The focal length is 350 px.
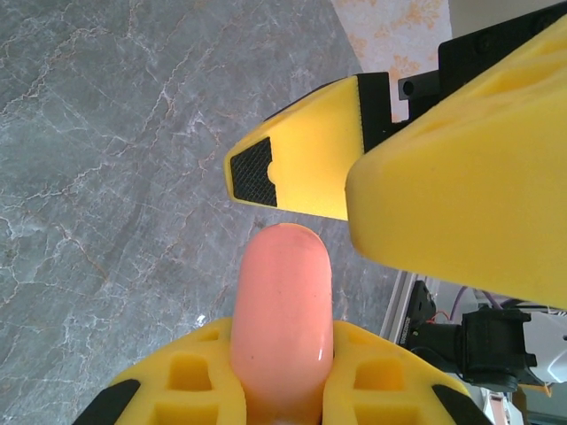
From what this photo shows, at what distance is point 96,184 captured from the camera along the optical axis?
211 millimetres

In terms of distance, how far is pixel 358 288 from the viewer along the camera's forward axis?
0.416m

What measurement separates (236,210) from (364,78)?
184 mm

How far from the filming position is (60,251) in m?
0.190

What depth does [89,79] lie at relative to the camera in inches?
8.62

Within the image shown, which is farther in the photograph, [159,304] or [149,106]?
[149,106]

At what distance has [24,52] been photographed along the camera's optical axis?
7.64 inches

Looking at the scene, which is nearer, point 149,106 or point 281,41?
point 149,106

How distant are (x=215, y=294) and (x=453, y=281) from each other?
0.755 feet

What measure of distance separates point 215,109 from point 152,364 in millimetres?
259

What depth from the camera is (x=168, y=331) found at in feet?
0.752

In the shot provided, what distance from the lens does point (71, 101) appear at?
20.8cm

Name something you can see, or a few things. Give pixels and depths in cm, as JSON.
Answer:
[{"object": "case", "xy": [282, 310], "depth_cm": 6.4}]

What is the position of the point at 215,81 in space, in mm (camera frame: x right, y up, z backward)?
(-55, 115, -301)

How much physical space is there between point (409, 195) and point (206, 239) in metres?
0.230

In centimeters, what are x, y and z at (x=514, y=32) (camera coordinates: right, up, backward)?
(6.7, 5.1, -9.8)

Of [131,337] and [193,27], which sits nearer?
[131,337]

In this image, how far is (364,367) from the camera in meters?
0.068
